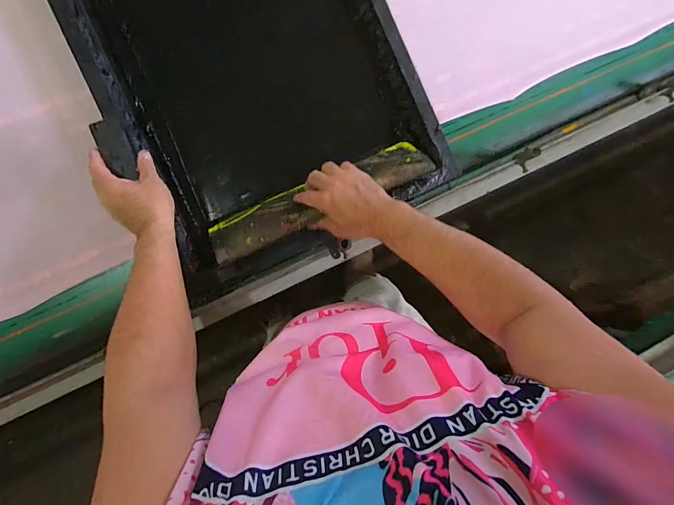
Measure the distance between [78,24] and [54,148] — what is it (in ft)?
0.680

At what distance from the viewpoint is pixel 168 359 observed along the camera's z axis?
41.6 centimetres

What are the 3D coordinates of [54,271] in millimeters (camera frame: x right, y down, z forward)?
(-469, 32, 586)

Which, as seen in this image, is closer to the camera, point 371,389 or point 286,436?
point 286,436

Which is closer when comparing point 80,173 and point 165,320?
point 165,320

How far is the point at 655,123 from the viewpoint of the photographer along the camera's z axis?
5.300 feet

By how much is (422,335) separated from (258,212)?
34.1 cm

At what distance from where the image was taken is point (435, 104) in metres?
0.683

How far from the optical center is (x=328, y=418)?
1.010ft

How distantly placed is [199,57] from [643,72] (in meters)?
0.901

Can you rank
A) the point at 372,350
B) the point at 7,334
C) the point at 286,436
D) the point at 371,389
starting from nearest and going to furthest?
the point at 286,436 < the point at 371,389 < the point at 372,350 < the point at 7,334

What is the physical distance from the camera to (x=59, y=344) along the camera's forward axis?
0.581 meters

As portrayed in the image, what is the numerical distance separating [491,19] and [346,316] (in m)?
0.669

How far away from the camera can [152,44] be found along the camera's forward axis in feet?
2.086

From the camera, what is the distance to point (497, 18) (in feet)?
2.335

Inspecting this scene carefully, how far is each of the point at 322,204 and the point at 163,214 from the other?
0.234 metres

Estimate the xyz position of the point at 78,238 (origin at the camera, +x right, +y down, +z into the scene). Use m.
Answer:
(-0.435, -0.024, 0.596)

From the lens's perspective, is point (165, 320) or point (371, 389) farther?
point (165, 320)

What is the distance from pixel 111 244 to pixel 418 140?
1.895 feet

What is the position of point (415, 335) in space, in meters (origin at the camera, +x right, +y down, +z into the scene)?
(0.089, 0.095, 0.401)

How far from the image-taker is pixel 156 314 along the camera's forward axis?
42.8 cm

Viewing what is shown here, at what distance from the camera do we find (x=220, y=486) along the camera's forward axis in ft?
0.887

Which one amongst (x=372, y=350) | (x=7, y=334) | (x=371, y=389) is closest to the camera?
(x=371, y=389)
